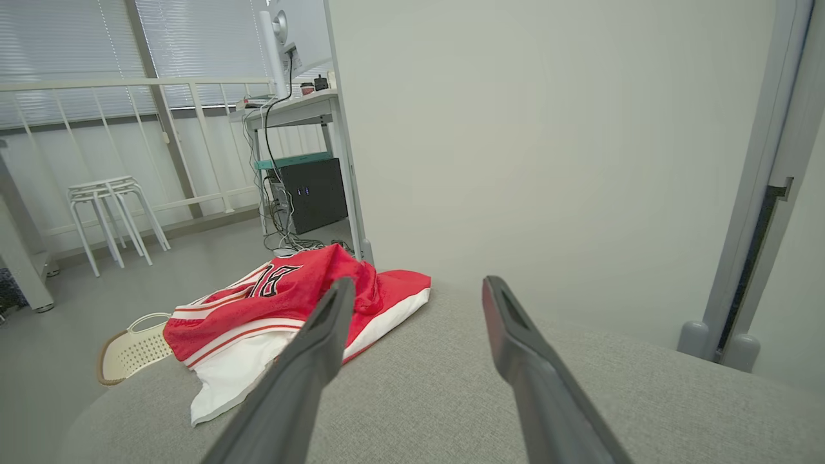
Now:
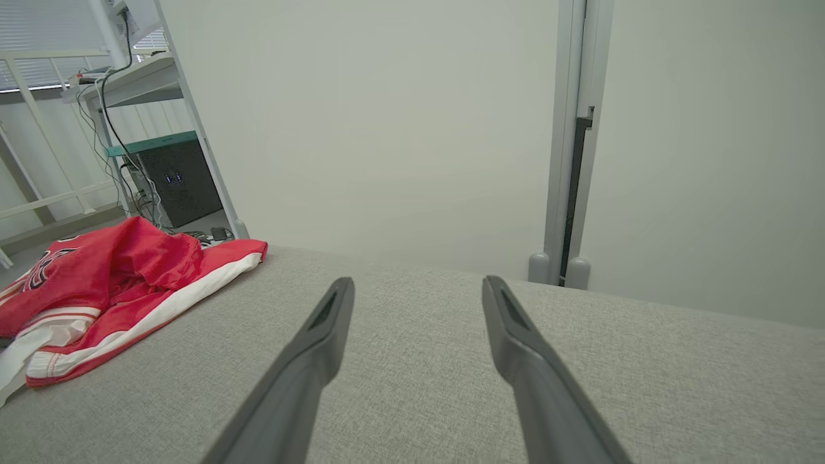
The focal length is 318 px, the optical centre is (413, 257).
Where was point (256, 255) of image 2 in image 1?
[428, 290]
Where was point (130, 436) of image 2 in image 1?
[380, 460]
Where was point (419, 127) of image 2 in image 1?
[573, 176]
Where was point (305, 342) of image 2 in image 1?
on the gripper
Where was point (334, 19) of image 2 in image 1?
[499, 70]
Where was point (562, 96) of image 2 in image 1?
[754, 162]
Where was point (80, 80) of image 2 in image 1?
[246, 104]
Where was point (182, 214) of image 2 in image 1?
[305, 223]
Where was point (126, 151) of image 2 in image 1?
[275, 166]
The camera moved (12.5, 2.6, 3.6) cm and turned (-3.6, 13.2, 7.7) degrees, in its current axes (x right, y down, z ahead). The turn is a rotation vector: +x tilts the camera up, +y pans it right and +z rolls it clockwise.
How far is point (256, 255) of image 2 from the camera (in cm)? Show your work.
In image 1: (428, 290)
Lens distortion: small
With the camera's turn undone = (428, 290) rotated by (3.6, -13.2, -7.7) degrees = (357, 273)
Shift in x = 357 − 256 = 101 px
Pixels from centre = 357 − 413 = -56 px
Depth = (focal length × move right − pixels from centre × move ahead) / shift = (318 × 12.5 − (-56) × 3.6) / 101 = (3975 − (-201.6)) / 101 = 4176.6 / 101 = 41.4 cm
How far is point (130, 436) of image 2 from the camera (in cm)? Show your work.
In image 1: (380, 460)
Lens distortion: too large to triangulate
Depth ≈ 19.8 cm
